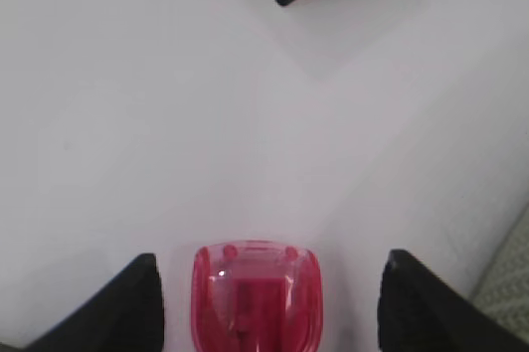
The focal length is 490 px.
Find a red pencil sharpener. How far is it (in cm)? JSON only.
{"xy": [255, 314], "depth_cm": 13.6}
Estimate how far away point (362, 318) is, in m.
0.159
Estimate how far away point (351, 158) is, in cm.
17.9
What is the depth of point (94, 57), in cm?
16.8
